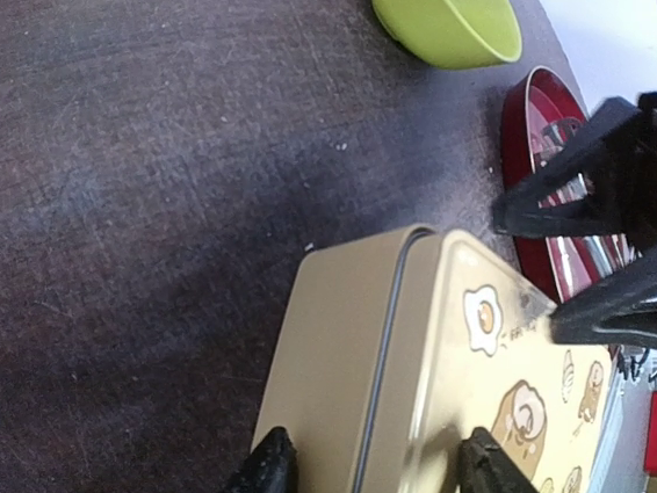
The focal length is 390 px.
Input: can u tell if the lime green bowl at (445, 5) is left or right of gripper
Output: I'd say right.
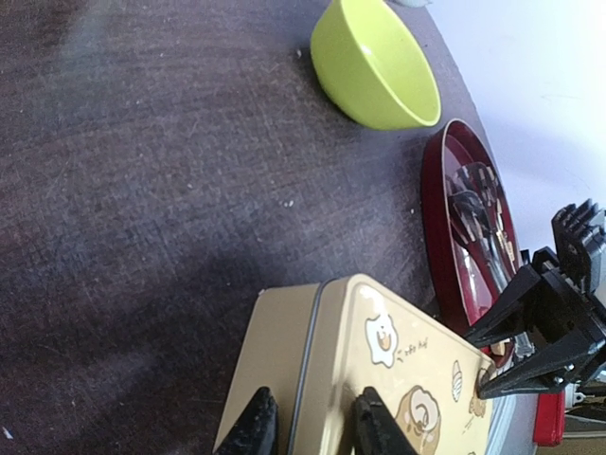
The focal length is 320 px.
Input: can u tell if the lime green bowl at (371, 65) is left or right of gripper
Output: I'd say right.
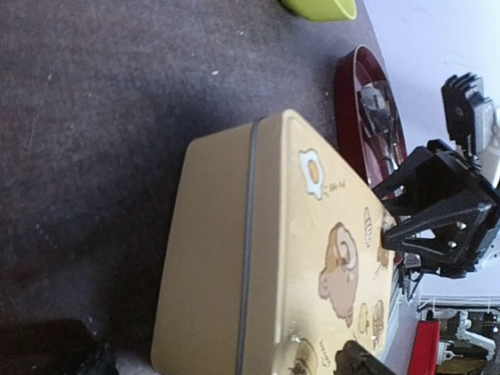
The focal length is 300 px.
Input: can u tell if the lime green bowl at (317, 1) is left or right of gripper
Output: I'd say right.
